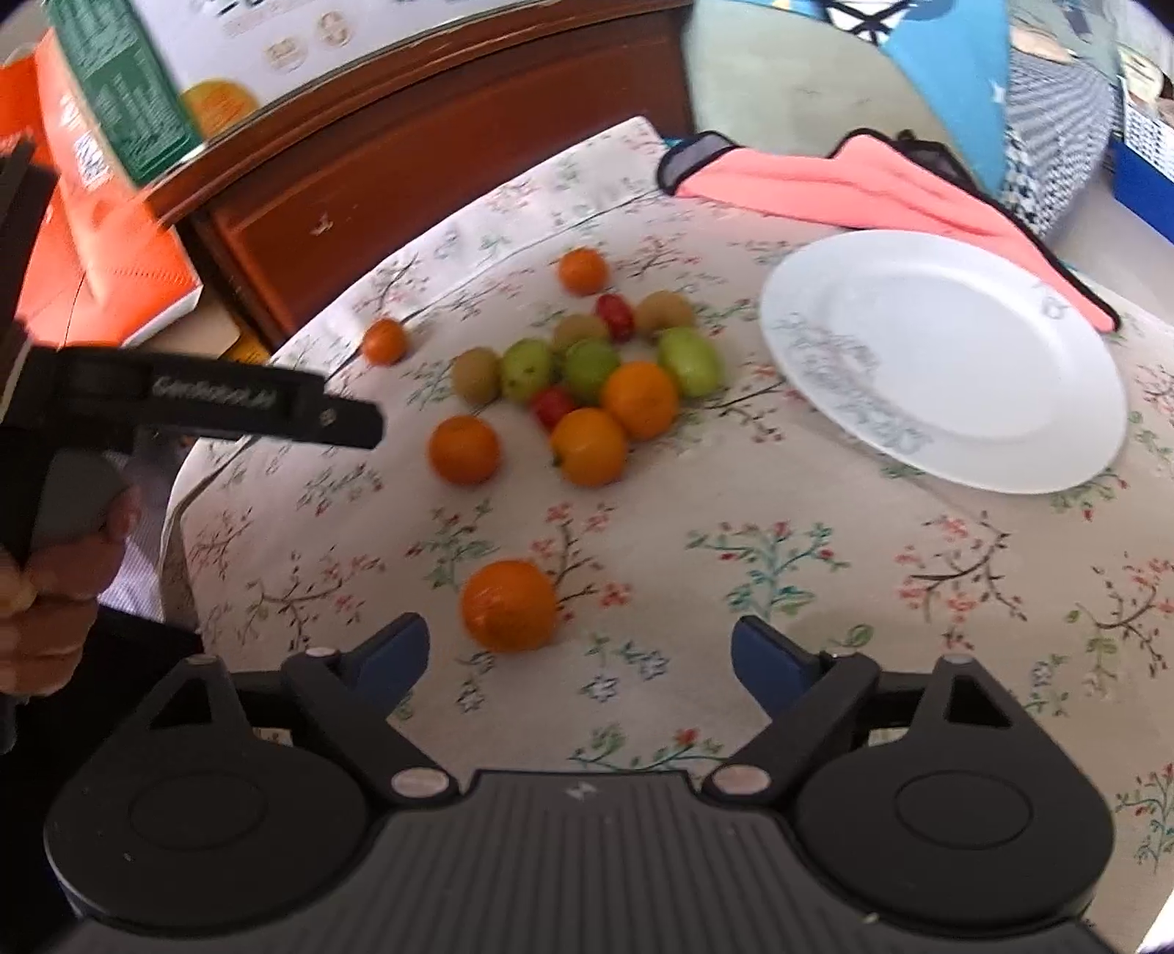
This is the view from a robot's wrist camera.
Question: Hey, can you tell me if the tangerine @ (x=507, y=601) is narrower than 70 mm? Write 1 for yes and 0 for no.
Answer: 1

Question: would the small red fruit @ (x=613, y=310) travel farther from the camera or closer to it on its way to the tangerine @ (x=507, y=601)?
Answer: closer

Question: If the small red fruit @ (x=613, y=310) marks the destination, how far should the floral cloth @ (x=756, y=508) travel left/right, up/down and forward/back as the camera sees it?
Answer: left 49 mm, up 100 mm, forward 70 mm

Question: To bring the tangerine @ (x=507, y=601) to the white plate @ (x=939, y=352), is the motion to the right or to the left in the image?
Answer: right

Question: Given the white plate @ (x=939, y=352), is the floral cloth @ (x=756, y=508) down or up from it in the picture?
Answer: down

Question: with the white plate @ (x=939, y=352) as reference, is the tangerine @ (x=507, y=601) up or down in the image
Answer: down

